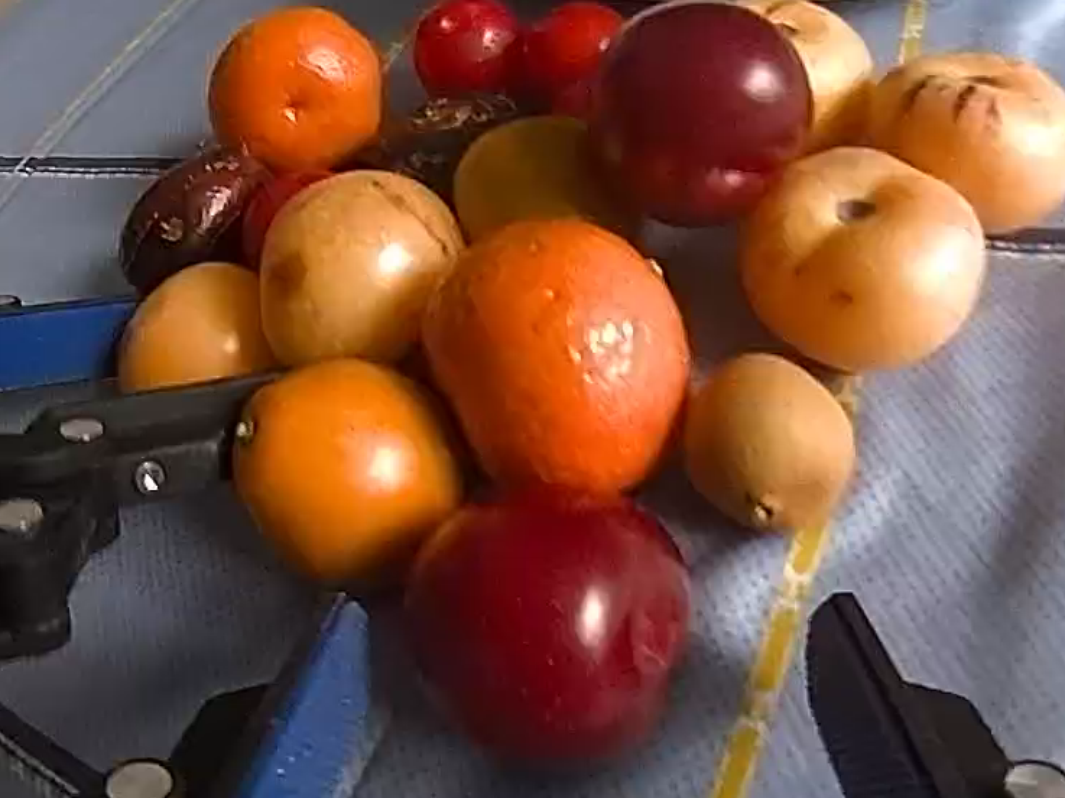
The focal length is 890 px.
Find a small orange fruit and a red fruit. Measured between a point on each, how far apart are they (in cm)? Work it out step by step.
Small orange fruit: pixel (554, 336), depth ≈ 12.9 cm
Red fruit: pixel (545, 603), depth ≈ 11.1 cm
Difference across the image ≈ 3.5 cm
Depth difference = 12.9 − 11.1 = 1.8 cm
Straight-line distance = √(difference across the image² + depth difference²) = √(3.5² + 1.8²) = 3.9 cm
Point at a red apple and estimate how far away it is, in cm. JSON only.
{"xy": [466, 36], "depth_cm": 21.1}
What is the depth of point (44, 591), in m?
0.09
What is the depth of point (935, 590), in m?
0.13
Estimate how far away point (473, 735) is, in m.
0.12
